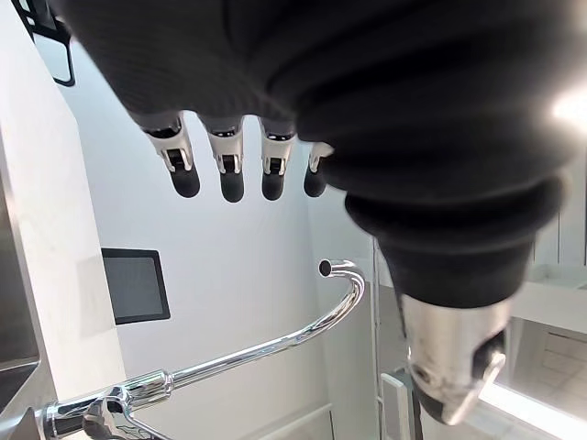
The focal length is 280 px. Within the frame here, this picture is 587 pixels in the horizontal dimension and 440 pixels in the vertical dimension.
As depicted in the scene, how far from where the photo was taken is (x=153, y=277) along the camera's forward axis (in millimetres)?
1290

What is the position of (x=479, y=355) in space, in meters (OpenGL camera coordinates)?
(0.049, -0.035, -0.076)

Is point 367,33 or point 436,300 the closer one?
point 367,33

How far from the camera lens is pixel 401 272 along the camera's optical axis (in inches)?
2.77

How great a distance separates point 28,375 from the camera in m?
0.24

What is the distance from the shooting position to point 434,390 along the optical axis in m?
0.09

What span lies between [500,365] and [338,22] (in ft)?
0.31

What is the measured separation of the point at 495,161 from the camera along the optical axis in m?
0.04

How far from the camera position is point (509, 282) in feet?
0.21

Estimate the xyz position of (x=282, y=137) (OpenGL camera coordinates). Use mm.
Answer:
(-11, 54, -168)

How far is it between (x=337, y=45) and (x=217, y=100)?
0.114 feet

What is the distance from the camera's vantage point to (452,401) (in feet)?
0.28

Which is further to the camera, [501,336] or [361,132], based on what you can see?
[501,336]

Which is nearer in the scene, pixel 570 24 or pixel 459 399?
pixel 570 24

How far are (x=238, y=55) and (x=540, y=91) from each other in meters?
0.05

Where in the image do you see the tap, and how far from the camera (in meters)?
(274, 344), 0.378 meters

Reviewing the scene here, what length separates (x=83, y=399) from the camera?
0.852ft

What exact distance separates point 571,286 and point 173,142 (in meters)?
1.88
